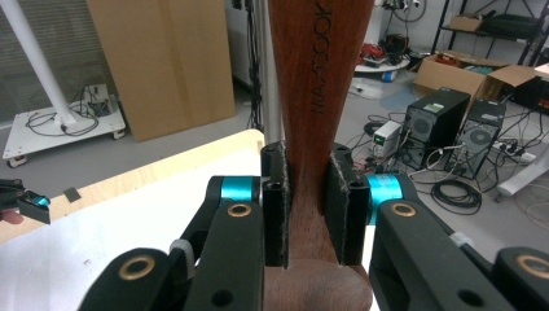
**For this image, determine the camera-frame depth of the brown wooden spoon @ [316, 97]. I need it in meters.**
0.07

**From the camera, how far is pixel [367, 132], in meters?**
1.98

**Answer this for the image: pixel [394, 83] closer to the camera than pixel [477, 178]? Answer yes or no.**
No

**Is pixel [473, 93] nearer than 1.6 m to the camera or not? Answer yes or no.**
No

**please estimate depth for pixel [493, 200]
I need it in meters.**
1.42

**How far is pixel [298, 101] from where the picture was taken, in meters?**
0.07

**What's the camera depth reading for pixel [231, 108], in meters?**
2.10

